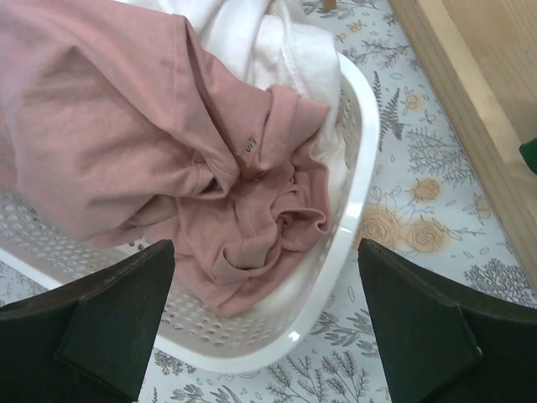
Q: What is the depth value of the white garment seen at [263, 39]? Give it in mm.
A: 235 mm
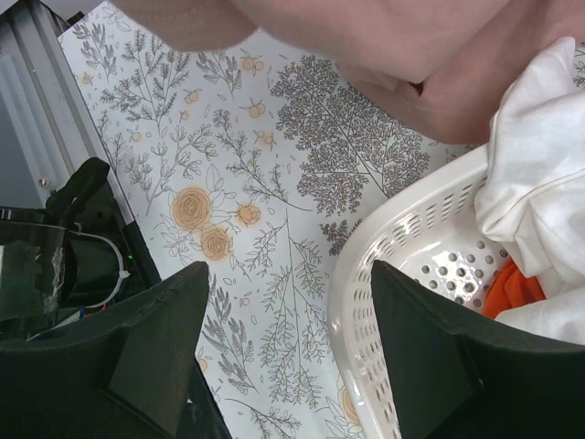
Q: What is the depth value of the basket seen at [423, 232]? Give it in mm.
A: 253 mm
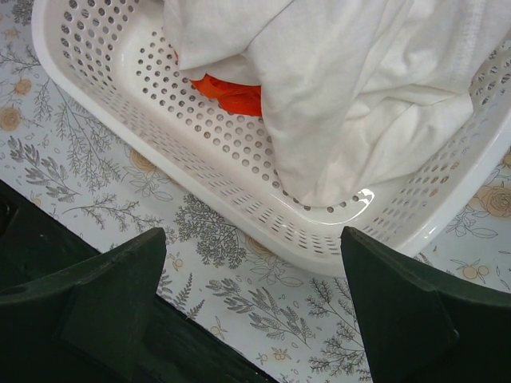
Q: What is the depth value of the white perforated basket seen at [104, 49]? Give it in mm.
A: 308 mm
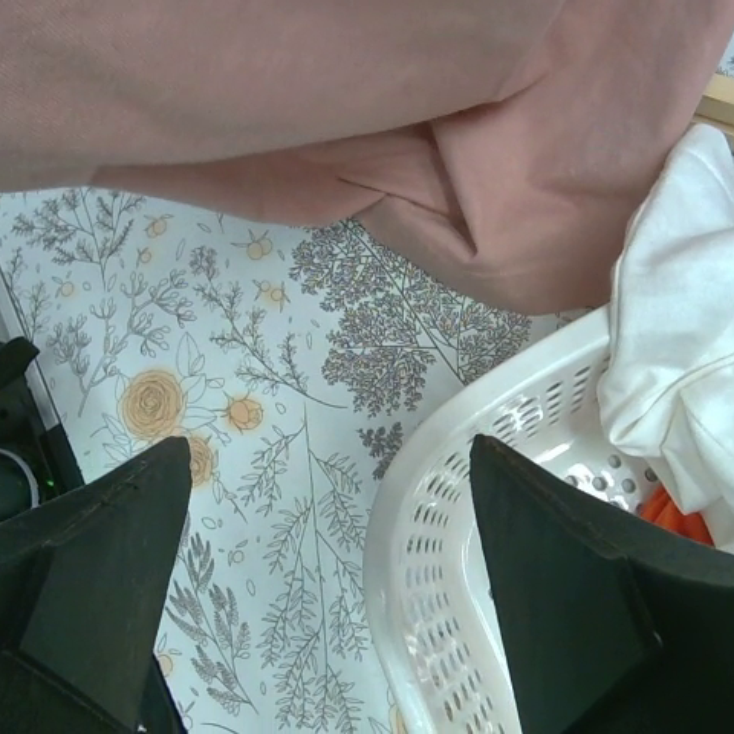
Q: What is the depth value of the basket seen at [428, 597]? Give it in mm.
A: 239 mm
